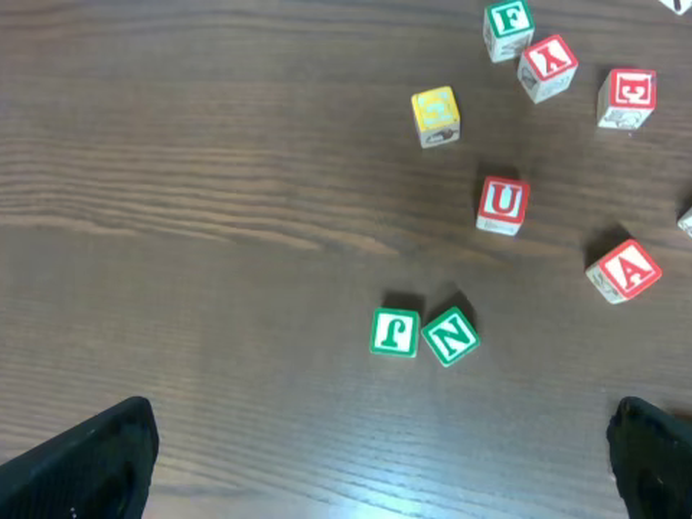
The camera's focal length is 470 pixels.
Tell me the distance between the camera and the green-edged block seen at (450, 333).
~30.9cm.
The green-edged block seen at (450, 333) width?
~2.9cm.
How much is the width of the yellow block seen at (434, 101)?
~2.9cm.
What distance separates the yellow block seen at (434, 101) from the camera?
~34.4cm.
